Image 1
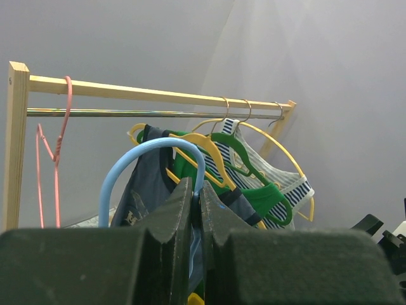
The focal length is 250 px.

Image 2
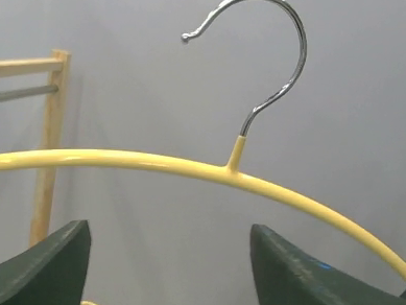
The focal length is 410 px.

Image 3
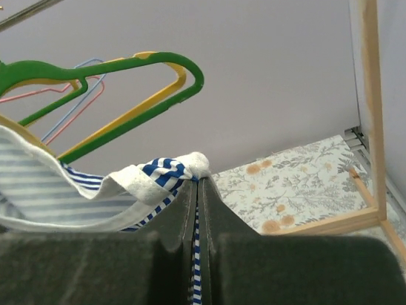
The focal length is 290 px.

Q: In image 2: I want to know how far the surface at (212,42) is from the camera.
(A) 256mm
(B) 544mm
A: (B) 544mm
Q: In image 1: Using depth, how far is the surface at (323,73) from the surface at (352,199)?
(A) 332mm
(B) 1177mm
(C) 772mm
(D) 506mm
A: (A) 332mm
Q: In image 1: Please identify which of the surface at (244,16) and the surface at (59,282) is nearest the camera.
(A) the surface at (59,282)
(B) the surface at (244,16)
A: (A) the surface at (59,282)
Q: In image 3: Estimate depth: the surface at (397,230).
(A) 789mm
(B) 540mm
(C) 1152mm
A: (B) 540mm
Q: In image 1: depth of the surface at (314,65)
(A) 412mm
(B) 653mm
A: (B) 653mm
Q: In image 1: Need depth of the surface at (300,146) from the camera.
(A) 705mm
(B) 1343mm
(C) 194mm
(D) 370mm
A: (A) 705mm
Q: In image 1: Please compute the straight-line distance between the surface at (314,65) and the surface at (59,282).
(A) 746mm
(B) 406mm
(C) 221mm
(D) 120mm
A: (A) 746mm
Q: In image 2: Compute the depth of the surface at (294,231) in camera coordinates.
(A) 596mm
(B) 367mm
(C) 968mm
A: (A) 596mm
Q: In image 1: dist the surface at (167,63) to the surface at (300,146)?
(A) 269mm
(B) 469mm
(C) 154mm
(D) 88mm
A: (B) 469mm
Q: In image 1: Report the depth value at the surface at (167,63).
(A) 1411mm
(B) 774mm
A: (B) 774mm
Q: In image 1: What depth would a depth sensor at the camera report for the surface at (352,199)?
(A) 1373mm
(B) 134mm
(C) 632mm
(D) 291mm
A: (C) 632mm
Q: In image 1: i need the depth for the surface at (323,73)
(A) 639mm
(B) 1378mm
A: (A) 639mm
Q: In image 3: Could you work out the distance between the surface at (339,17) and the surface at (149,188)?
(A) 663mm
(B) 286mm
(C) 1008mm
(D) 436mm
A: (A) 663mm
